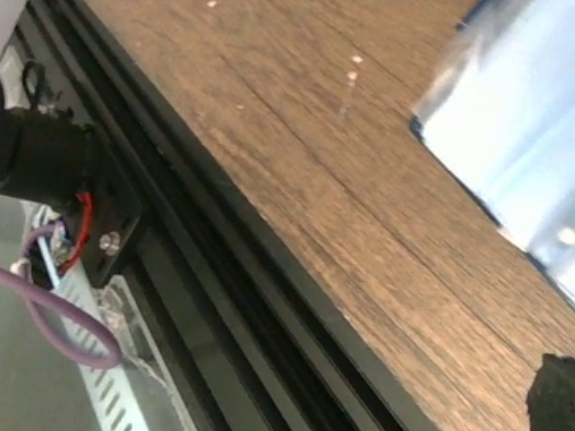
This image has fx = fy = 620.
- the surface at [117, 166] behind the surface at [449, 357] (depth): 172 mm
- depth excess of the surface at [360, 272] over the surface at [539, 90]: 57 mm
- less depth (the surface at [528, 168] vs the surface at [277, 172]): the surface at [528, 168]
- depth at the surface at [561, 172]: 207 mm
